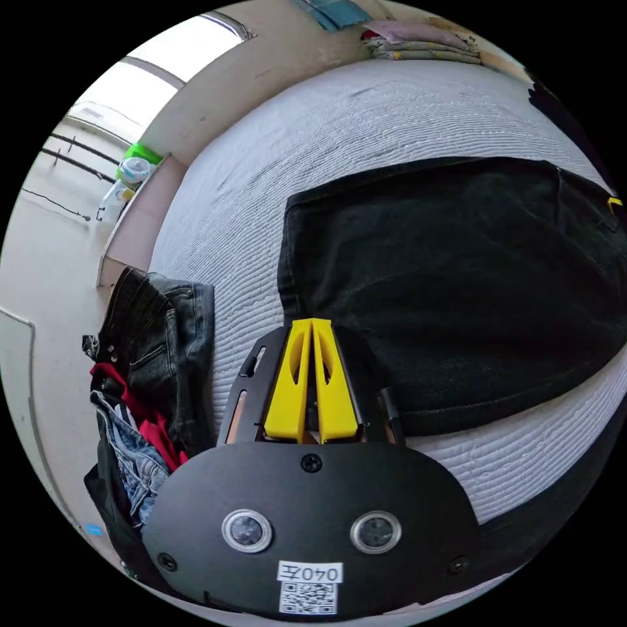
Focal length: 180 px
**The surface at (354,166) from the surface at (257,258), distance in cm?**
24.0 centimeters

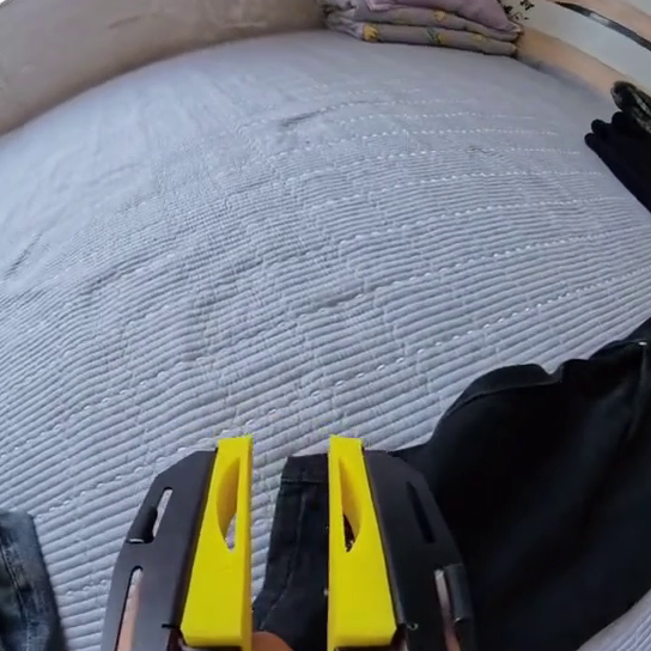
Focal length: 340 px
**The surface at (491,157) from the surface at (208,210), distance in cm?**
53.6 centimeters

